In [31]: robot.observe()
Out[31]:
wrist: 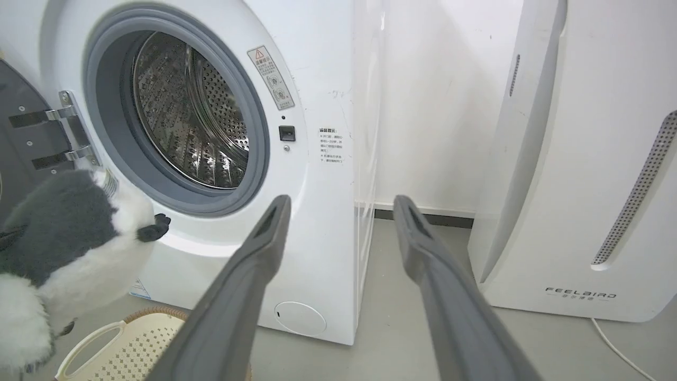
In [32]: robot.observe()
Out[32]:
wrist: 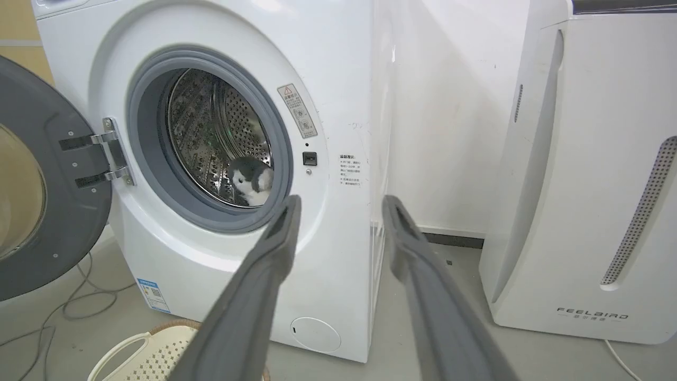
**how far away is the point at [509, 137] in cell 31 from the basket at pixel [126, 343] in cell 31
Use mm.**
854

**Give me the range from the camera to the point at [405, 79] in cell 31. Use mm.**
742

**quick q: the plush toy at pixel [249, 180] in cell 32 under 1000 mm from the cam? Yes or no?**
yes

